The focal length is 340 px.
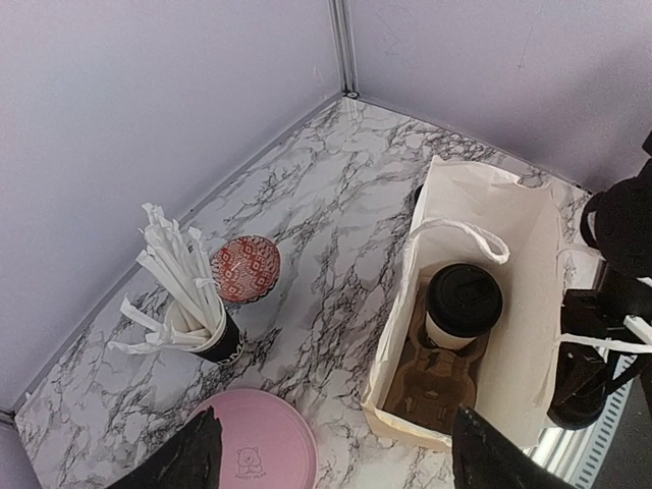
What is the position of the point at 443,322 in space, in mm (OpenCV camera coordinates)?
(119, 76, 350)

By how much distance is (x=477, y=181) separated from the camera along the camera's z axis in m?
0.28

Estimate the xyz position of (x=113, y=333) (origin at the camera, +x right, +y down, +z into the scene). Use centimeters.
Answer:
(-40.3, 15.1, 53.4)

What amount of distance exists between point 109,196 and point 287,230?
33.9 cm

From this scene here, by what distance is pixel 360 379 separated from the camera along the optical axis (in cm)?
44.3

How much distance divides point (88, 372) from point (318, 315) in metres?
0.44

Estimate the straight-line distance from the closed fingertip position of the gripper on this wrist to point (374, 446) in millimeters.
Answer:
357

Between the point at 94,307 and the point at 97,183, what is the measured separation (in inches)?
9.96

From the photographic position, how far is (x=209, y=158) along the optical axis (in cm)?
67.0

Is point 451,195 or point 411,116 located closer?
point 451,195

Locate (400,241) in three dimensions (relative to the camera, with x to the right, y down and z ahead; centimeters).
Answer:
(11.3, -1.6, 55.9)

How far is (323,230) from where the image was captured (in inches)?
23.49

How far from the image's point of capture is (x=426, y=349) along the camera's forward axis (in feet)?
1.34

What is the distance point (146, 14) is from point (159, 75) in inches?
4.51

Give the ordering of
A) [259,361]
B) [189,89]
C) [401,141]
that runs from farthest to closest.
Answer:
[401,141], [189,89], [259,361]

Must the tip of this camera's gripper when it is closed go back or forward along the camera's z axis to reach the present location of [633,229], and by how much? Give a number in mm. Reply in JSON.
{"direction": "forward", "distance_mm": 50}

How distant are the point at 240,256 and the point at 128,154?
11.02 inches

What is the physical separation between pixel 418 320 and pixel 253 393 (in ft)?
0.78

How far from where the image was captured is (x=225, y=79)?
0.60m

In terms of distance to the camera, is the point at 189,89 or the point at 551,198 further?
the point at 189,89

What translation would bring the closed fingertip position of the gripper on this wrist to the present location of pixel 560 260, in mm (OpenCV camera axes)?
(175, -46, 133)

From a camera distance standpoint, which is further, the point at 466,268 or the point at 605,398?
the point at 466,268

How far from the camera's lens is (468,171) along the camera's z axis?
27.7cm

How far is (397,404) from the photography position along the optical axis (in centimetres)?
37.8

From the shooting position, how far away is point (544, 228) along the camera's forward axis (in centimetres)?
26.4

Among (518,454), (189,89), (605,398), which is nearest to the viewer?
(518,454)

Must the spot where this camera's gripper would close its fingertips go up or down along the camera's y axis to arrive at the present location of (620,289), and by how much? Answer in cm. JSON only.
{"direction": "up", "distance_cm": 2.3}
